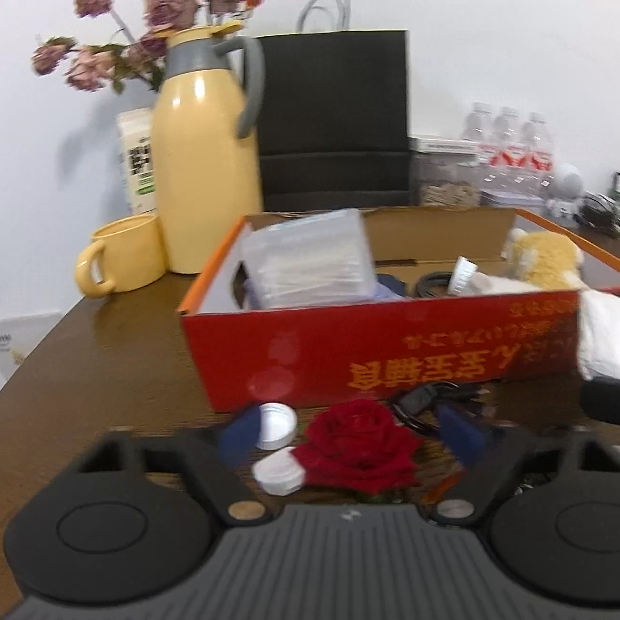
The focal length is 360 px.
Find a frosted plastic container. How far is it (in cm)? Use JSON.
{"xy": [305, 261], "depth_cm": 24.5}
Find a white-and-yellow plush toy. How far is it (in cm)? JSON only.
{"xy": [546, 259], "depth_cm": 23.9}
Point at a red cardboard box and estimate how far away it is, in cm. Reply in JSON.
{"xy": [294, 356], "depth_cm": 18.8}
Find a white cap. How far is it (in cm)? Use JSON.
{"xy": [278, 472], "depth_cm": 15.5}
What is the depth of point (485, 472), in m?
0.073
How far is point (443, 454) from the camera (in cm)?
17.7
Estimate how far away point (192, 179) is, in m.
0.357
